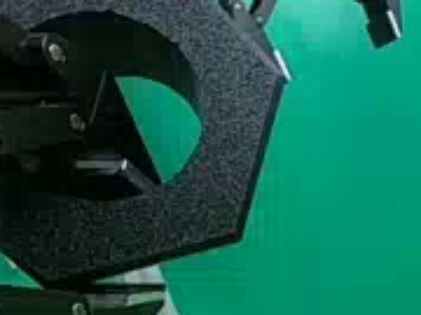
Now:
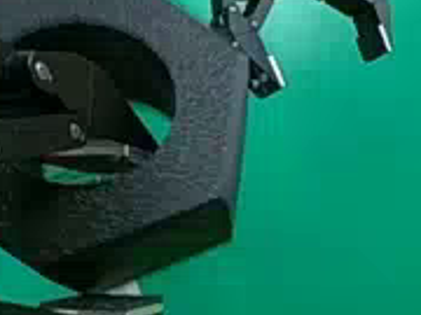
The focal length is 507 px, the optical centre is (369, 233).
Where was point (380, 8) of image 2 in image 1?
out of view
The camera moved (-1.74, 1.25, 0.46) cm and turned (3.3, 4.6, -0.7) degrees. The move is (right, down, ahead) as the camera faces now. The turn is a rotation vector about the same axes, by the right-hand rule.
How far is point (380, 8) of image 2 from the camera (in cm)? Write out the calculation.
Same point in image 1: out of view, so can't triangulate
Depth by eye ≈ 39.6 cm
